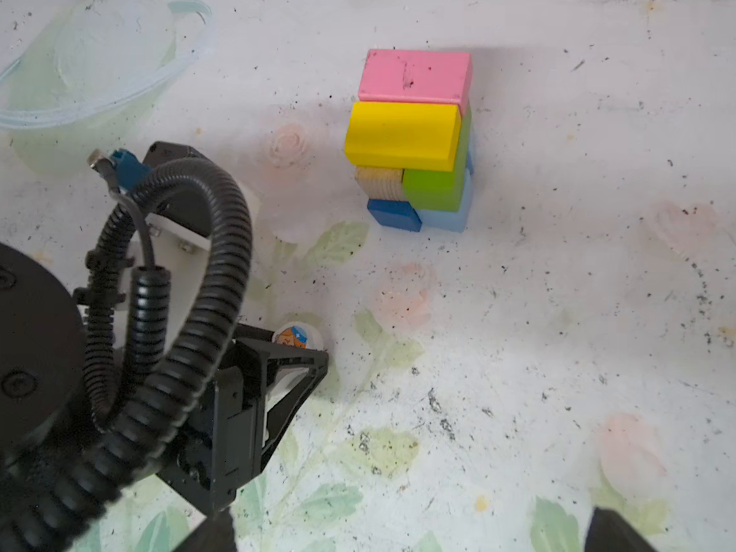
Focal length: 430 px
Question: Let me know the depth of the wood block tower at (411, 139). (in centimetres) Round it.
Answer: 23 centimetres

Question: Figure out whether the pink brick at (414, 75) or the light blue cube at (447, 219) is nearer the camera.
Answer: the pink brick

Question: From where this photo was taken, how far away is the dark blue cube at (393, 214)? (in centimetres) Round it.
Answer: 28 centimetres

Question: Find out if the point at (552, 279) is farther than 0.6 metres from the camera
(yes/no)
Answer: no

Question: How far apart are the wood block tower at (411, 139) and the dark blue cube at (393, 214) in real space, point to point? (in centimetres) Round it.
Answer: 6 centimetres

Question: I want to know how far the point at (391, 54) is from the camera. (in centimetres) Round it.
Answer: 25 centimetres

